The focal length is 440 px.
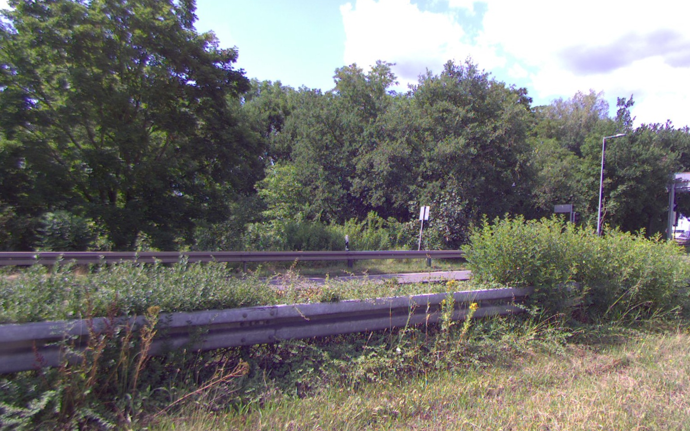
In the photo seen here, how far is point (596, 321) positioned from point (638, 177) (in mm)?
35402

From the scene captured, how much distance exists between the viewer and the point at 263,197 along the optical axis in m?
34.8

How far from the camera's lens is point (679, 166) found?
40.5 metres

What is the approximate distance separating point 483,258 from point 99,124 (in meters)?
12.9

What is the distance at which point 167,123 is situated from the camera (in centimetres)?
1451

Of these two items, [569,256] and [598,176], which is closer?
[569,256]

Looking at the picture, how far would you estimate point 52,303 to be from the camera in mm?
3124

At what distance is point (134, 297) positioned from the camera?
3195mm

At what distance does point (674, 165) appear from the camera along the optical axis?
41.4 meters

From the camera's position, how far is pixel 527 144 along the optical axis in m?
24.5

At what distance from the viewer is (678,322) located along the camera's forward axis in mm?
5671

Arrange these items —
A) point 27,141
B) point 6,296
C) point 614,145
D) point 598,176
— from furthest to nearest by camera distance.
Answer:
point 598,176 > point 614,145 > point 27,141 > point 6,296

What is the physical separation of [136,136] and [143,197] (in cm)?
224

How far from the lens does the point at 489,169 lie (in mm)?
23038

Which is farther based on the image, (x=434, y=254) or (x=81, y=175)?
(x=434, y=254)

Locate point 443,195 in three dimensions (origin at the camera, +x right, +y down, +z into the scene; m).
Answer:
(4.71, -0.91, 20.88)

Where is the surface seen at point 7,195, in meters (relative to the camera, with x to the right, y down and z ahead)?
(-10.18, -0.57, 14.18)

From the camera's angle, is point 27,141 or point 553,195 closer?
point 27,141

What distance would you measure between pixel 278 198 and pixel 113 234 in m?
15.7

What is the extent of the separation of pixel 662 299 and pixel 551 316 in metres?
2.21

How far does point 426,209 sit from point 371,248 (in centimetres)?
378

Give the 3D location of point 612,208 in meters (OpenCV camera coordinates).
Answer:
(21.90, -0.55, 35.00)

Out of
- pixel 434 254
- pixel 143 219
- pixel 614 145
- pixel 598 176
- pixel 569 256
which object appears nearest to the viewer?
pixel 569 256
